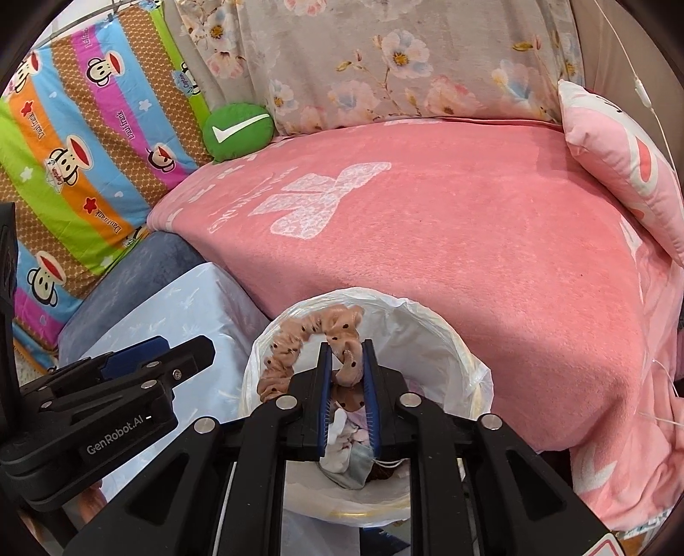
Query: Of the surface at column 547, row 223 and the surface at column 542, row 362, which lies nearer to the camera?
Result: surface at column 542, row 362
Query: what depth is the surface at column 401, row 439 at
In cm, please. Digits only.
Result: 6.5
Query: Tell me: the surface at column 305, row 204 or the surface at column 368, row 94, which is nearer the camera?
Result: surface at column 305, row 204
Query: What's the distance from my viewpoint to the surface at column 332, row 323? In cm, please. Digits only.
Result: 13.1
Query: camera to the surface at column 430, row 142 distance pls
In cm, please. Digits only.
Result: 53.4
